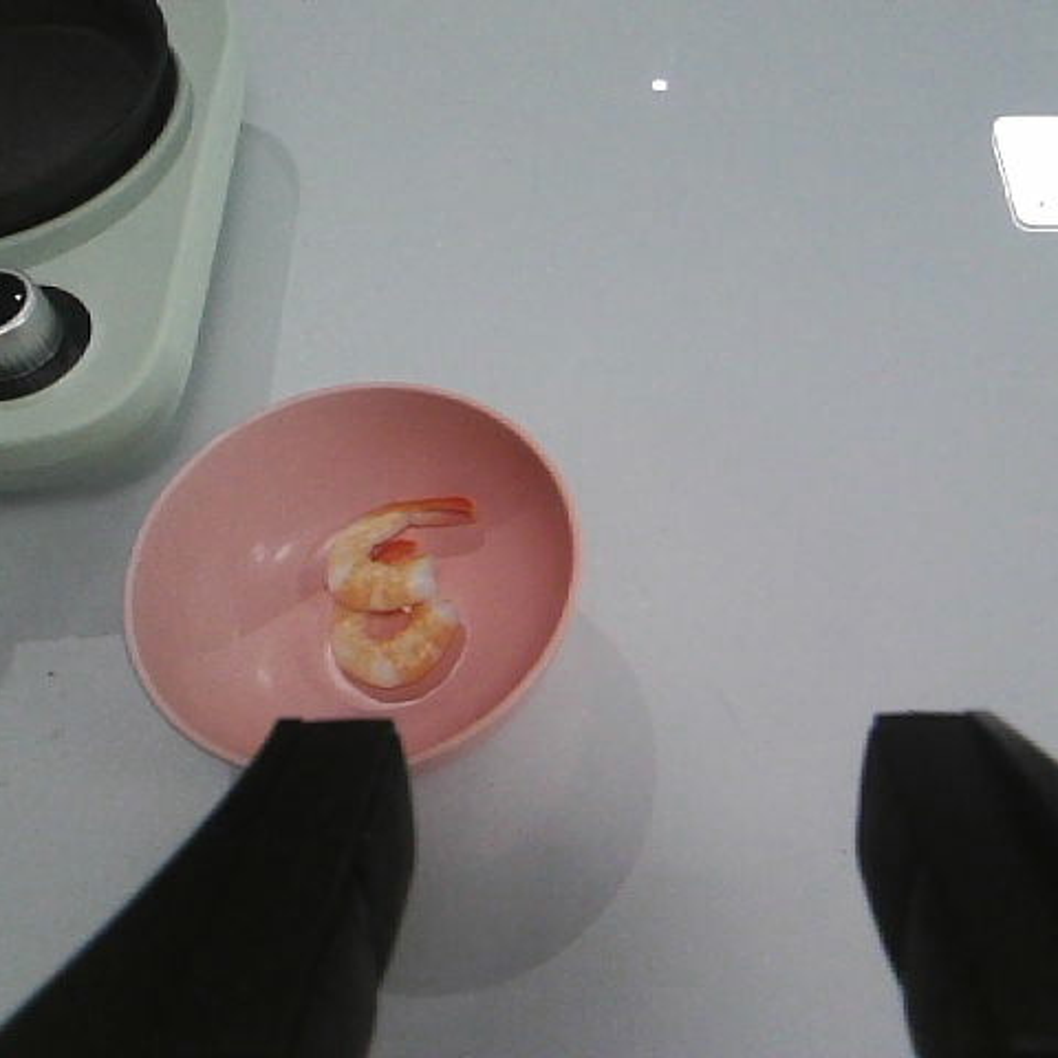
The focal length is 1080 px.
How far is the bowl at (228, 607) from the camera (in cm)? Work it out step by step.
True span ≈ 13.2 cm
Opposite edges: (125, 576), (575, 570)
Span in the image = √((575 − 125)² + (576 − 570)²) = 450 px
Distance = focal length × true span ÷ span in the image = 1080 × 13.2 ÷ 450 = 31.7 cm
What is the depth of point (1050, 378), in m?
0.436
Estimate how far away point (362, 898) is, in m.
0.099
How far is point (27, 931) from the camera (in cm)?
32.8
